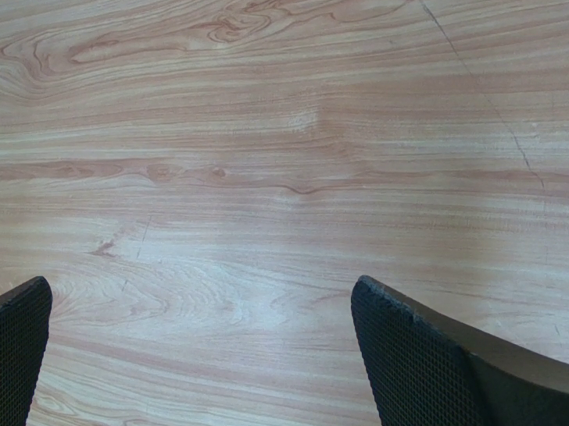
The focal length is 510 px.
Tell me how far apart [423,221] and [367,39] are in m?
0.114

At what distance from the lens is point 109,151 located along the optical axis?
1.225 ft

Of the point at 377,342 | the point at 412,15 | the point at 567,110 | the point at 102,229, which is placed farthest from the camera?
the point at 102,229

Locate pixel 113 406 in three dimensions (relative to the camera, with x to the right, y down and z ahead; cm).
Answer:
(-12.8, 14.6, 36.2)

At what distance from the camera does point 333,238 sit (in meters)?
0.316

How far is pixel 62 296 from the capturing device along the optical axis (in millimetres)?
381

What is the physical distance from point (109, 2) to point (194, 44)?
89 mm

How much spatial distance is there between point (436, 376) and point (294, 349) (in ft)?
0.751

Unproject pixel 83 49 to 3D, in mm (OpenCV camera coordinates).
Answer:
(-162, -132, 386)

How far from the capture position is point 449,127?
29.8cm

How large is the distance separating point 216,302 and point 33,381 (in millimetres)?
219

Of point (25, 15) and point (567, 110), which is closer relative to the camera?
point (567, 110)

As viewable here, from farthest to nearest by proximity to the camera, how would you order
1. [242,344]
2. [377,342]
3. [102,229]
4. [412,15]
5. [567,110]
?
[102,229], [242,344], [412,15], [567,110], [377,342]

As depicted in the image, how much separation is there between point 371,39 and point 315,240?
0.126 m

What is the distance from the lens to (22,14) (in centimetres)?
41.1

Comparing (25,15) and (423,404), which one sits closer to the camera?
(423,404)

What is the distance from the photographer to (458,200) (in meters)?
0.295

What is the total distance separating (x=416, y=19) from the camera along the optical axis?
1.007 ft

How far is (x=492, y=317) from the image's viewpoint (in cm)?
28.7

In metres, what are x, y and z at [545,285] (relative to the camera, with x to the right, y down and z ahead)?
(0.132, 0.038, 0.280)

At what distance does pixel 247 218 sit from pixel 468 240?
0.432 feet

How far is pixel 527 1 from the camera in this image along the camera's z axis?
290 millimetres

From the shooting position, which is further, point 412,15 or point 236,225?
point 236,225
